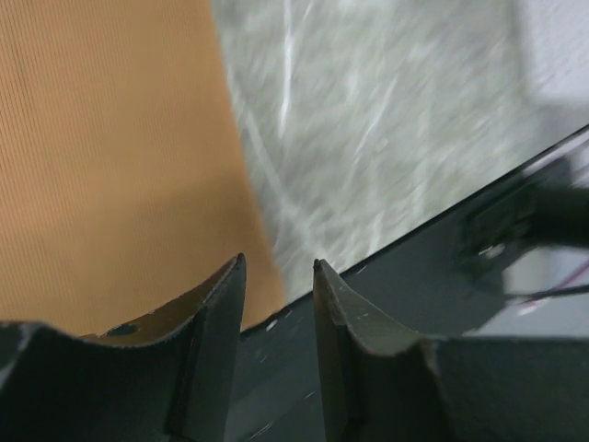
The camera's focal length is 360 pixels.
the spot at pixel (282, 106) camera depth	22.3 cm
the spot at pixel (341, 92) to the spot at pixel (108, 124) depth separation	6.9 cm
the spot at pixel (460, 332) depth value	33.4 cm
